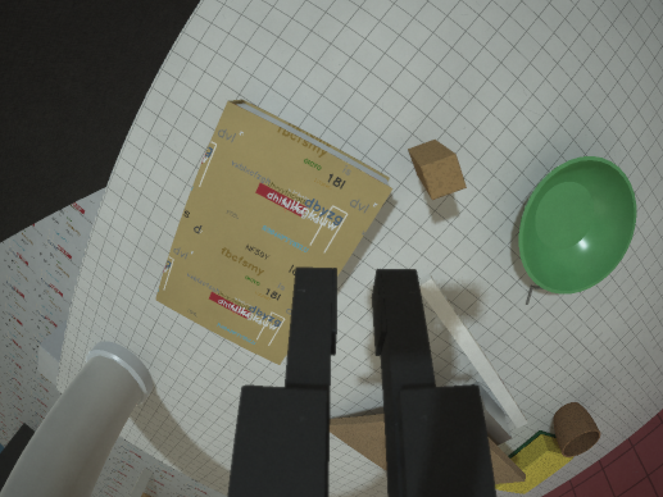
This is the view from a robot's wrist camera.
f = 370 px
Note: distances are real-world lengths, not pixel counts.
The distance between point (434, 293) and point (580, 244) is 13.6 centimetres.
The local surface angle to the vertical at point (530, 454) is 1 deg.
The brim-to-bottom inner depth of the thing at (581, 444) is 4.8 centimetres.
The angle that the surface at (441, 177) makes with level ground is 0 deg.
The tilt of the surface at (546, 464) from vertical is 90 deg.
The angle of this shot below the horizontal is 65 deg.
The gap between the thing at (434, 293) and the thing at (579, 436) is 3.7 centimetres.
